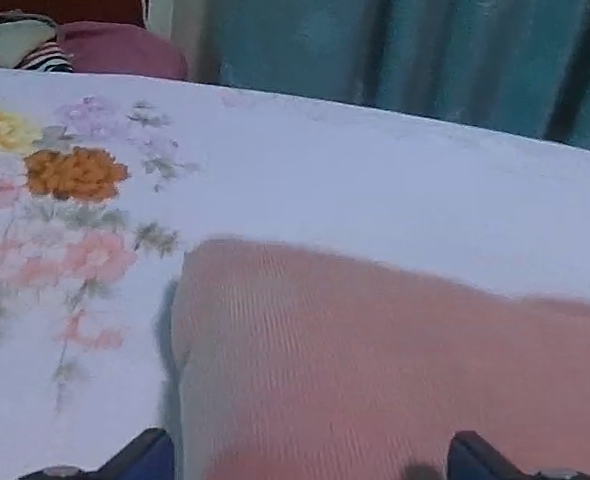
Depth estimate for point (38,261), please. (in mm) -> 306 millimeters
How far away does point (104,187) sit from the point where this was shot (mm)? -> 370 millimeters
How far away from the viewer does point (569,95) sit (mm)? -> 1301 millimeters
Give the 3D distance separating point (569,95) and point (104,187). (in mm) -> 1195 millimeters
